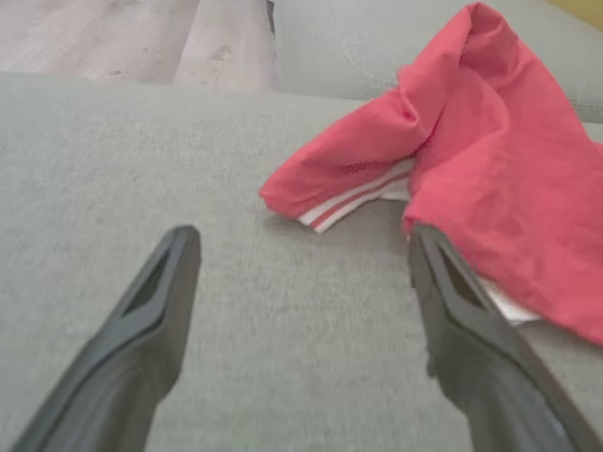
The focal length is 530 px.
the spot at pixel <469, 355> depth (from camera) = 7.9 cm
depth reading for the spot at pixel <414, 18> = 74.7 cm
the spot at pixel <276, 343> depth from viewpoint = 21.8 cm
farther from lens, the spot at pixel <194, 248> or the spot at pixel <228, 332> = the spot at pixel <228, 332>
Distance (the spot at pixel <414, 18>, the spot at pixel <549, 105>) = 51.3 cm
the spot at pixel <469, 355> → the spot at pixel <276, 343> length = 14.6 cm
